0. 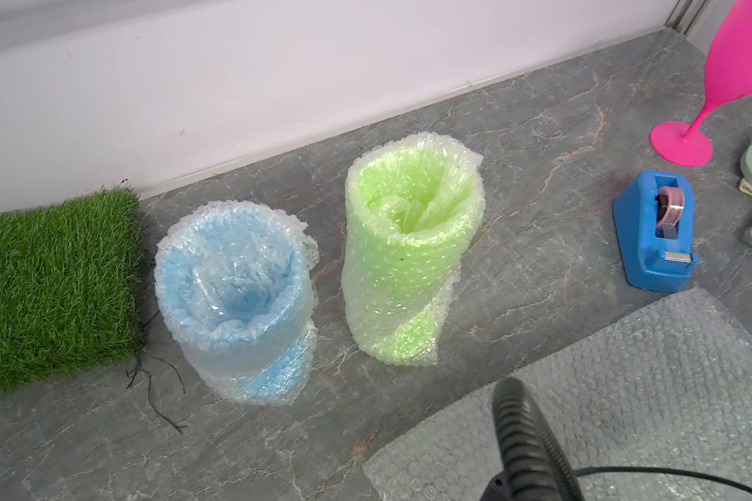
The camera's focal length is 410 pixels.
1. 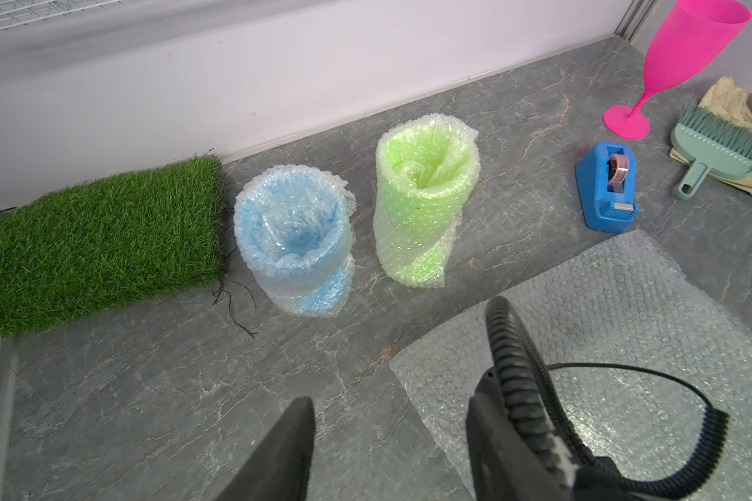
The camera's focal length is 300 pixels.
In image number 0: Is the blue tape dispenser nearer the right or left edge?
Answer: right
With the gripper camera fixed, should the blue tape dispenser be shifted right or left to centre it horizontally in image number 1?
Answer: left
